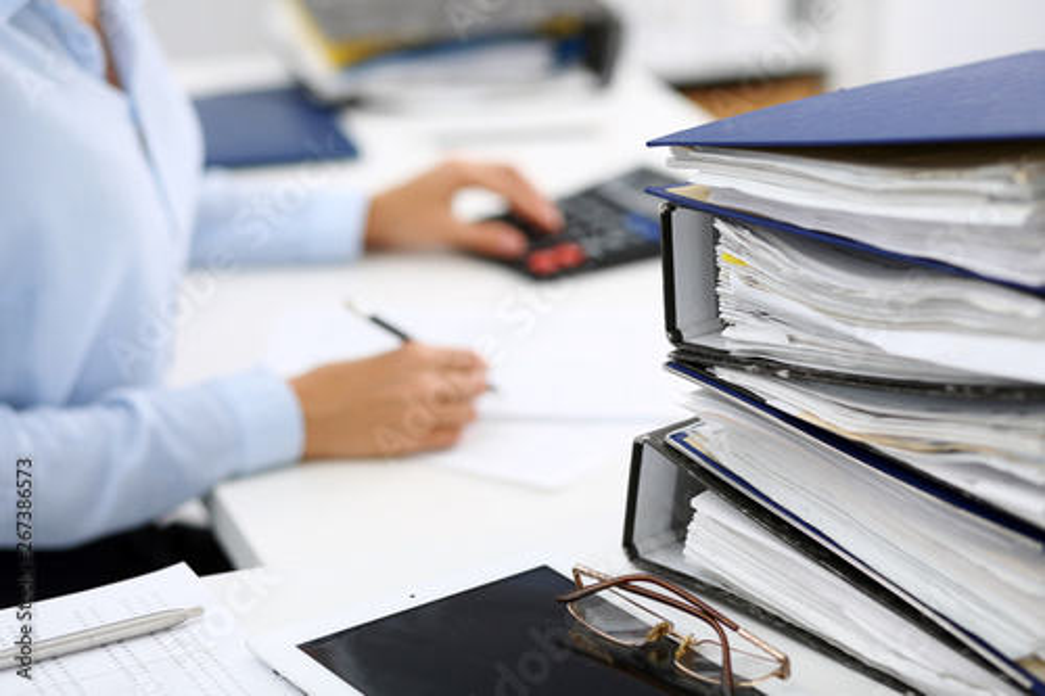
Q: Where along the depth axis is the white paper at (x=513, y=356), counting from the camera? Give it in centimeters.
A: 121cm.
